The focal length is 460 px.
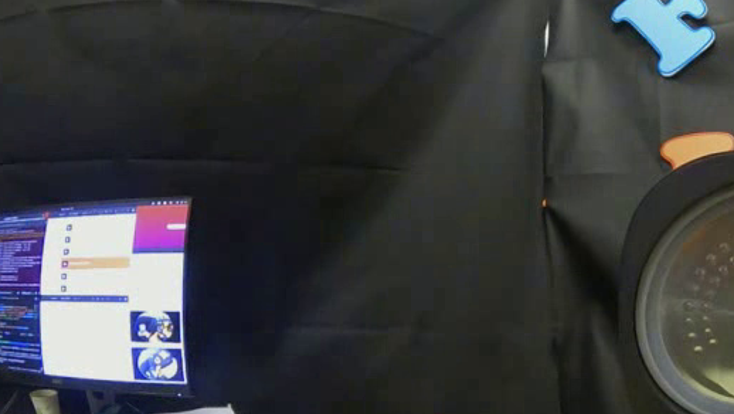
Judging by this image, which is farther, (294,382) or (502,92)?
(502,92)

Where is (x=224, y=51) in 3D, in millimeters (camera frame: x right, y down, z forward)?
(-298, -333, 792)

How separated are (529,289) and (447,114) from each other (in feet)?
1.575

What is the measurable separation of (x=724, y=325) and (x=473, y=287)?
26.91 inches

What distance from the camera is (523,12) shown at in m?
1.088

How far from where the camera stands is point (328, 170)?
85.2 centimetres

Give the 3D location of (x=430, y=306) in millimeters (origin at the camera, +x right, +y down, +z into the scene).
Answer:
(121, 223, 863)

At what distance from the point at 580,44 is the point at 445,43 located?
0.370 m

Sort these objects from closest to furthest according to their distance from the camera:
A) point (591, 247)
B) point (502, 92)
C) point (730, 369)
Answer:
point (730, 369) → point (591, 247) → point (502, 92)

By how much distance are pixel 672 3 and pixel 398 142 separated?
741mm

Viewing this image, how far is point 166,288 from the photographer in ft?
1.709

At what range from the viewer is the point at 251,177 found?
80.4 centimetres

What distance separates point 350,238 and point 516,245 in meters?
0.374

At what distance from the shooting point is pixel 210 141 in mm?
774

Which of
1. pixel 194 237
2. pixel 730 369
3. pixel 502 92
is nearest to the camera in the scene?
pixel 730 369

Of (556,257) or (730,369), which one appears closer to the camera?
(730,369)

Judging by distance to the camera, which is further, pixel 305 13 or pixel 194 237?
pixel 305 13

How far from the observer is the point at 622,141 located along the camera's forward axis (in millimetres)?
859

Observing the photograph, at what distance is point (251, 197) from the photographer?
799 millimetres

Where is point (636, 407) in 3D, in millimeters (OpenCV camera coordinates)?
(188, 166, 251)

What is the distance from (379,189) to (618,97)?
0.596 meters

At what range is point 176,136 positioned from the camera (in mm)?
753

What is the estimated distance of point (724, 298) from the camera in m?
0.222
